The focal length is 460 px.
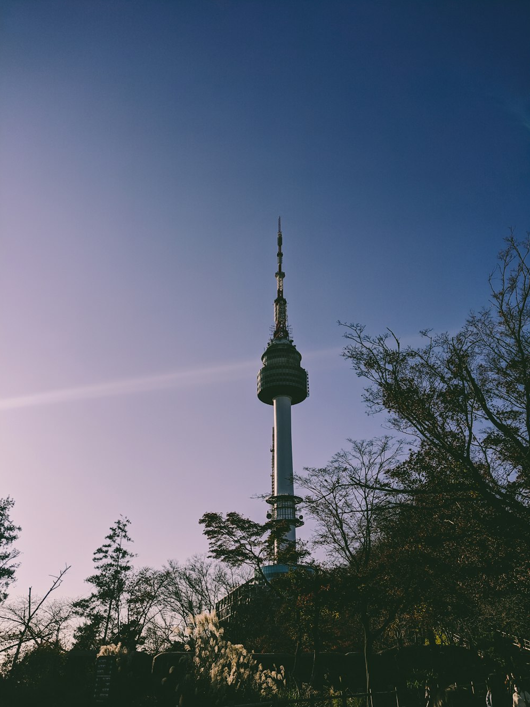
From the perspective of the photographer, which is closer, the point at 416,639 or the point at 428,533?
the point at 428,533

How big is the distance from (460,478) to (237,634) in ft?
96.0

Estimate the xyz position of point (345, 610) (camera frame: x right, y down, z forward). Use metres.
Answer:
(3.75, 12.00, 21.61)

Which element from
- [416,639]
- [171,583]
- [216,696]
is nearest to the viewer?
[216,696]

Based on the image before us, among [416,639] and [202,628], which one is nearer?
[202,628]

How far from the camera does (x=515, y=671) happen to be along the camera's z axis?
13.6 m

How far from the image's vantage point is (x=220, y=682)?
10.6 m

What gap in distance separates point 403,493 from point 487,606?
12.7 metres

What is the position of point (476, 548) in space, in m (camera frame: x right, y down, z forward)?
(6.12, 5.63, 13.37)

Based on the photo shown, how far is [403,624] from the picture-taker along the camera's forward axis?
24.1 m

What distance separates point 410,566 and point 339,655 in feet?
18.9

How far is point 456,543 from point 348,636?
77.7ft

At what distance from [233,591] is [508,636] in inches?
951

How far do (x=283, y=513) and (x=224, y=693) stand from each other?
204 feet

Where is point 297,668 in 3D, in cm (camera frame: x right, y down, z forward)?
(130, 1245, 1828)

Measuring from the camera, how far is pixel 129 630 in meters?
35.7

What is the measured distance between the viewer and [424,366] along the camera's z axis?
13.3 metres

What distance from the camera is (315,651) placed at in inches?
740

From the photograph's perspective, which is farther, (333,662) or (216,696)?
(333,662)

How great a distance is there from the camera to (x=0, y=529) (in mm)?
34307

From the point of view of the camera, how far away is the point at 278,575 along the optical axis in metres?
26.1

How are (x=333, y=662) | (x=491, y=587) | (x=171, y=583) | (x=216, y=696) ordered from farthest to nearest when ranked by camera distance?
1. (x=171, y=583)
2. (x=333, y=662)
3. (x=491, y=587)
4. (x=216, y=696)

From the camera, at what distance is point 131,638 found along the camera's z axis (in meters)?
32.3
